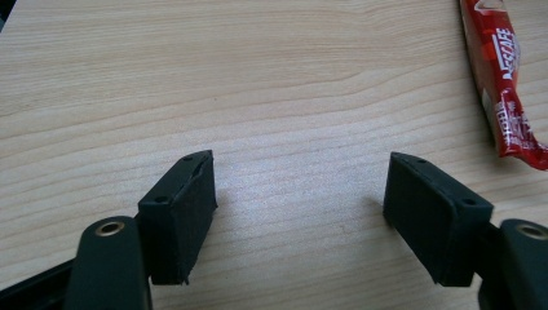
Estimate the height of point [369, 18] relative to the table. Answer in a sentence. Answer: Its height is 0.0 centimetres.
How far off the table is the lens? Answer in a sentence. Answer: The camera is at 10.4 centimetres.
